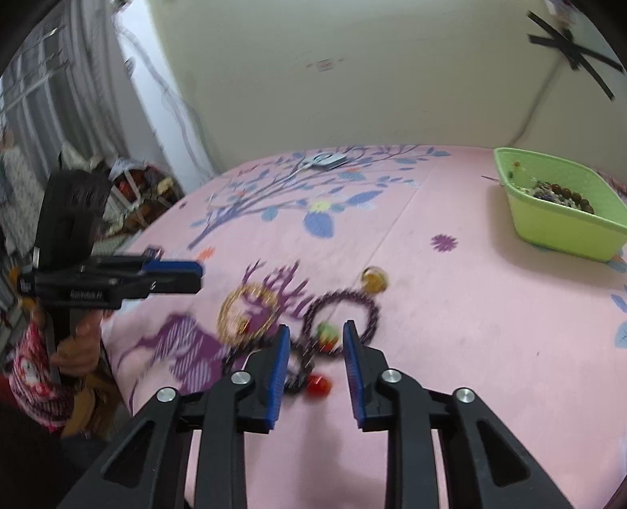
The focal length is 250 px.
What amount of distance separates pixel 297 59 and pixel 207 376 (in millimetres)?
606

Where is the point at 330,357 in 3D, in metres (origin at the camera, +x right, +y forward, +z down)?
(0.012, 0.157, 0.070)

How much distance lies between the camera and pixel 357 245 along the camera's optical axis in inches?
9.64

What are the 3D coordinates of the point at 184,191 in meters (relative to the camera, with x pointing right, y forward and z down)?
(-0.464, 0.791, -0.232)

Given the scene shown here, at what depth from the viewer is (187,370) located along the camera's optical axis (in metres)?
0.183

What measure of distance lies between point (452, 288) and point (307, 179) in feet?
1.126

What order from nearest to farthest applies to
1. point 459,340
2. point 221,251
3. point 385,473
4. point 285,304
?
1. point 385,473
2. point 459,340
3. point 285,304
4. point 221,251

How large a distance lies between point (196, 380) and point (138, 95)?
90.8cm

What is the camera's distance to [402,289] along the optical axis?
185 millimetres

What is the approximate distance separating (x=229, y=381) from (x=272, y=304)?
145 millimetres

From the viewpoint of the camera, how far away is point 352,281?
209 millimetres

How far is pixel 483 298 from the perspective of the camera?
15.2 centimetres

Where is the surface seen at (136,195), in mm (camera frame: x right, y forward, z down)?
(-661, 733, -231)

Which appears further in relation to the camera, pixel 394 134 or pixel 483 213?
pixel 394 134

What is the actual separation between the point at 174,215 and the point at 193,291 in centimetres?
47.5

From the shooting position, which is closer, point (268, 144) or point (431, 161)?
point (431, 161)

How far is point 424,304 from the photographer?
167mm

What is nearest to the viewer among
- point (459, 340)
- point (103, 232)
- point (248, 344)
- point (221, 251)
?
point (459, 340)

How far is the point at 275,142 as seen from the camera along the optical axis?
0.643 meters

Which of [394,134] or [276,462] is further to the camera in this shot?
[394,134]

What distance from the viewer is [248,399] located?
6.7 centimetres

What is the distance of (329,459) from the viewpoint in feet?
0.340

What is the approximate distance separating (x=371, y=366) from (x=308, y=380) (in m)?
0.071
